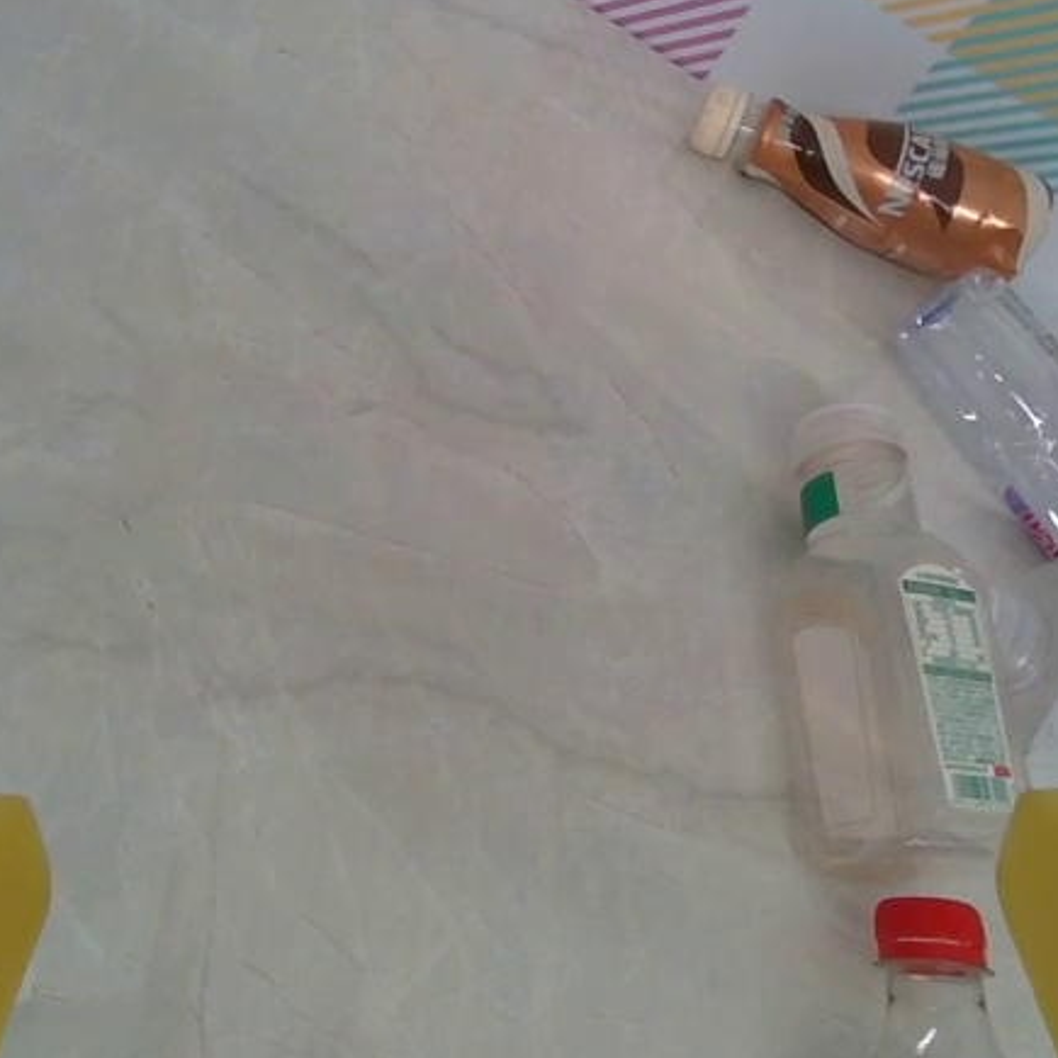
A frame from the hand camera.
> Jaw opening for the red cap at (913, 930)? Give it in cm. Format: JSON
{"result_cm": 1.6}
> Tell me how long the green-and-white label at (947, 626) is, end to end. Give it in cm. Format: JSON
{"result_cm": 7.5}
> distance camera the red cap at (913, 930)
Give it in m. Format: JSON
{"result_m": 0.270}
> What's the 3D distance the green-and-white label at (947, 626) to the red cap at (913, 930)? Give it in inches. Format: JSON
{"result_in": 3.6}
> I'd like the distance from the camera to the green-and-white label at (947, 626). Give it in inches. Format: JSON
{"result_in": 11.8}
